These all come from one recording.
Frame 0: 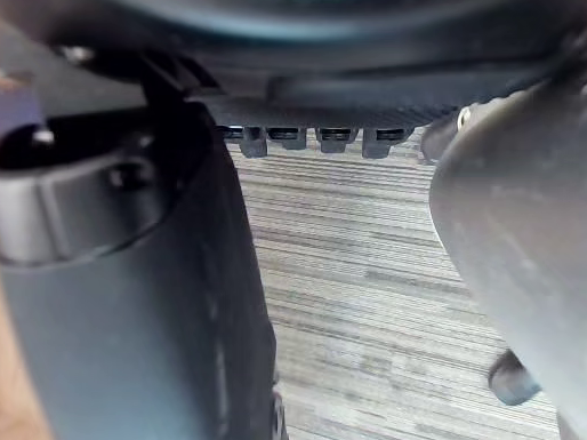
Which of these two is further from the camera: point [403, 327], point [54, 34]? Point [403, 327].
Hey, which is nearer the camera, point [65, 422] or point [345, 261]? Point [65, 422].
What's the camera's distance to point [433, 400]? ~0.594 m.
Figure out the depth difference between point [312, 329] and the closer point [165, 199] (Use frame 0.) ~0.602 m.
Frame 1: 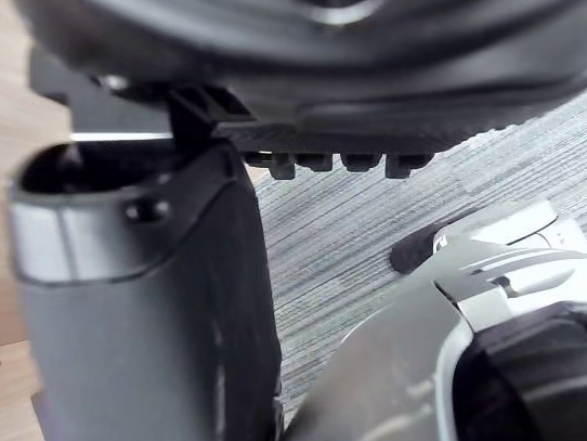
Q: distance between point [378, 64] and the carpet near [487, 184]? ~0.573 m.
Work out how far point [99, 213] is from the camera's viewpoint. ~0.047 m.
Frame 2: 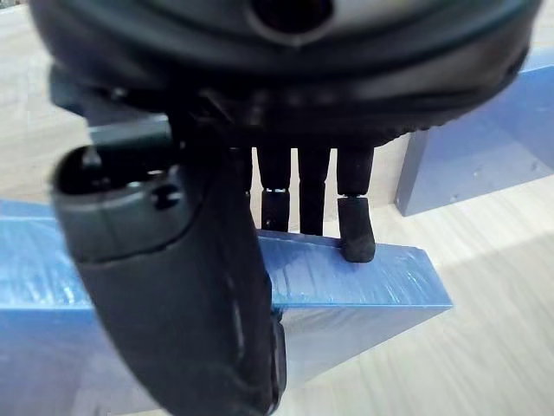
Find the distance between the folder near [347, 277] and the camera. ~0.120 m.
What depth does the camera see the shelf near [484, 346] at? ~0.319 m.
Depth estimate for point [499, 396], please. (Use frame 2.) ~0.290 m.
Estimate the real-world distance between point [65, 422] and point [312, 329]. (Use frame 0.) ~0.619 m.
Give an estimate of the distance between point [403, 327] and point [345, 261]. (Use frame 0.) ~0.149 m.
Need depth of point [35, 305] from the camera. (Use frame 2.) ~0.070 m.
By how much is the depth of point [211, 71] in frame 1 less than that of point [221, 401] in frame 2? 0.021 m.
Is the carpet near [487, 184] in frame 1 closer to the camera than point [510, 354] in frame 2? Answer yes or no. No.
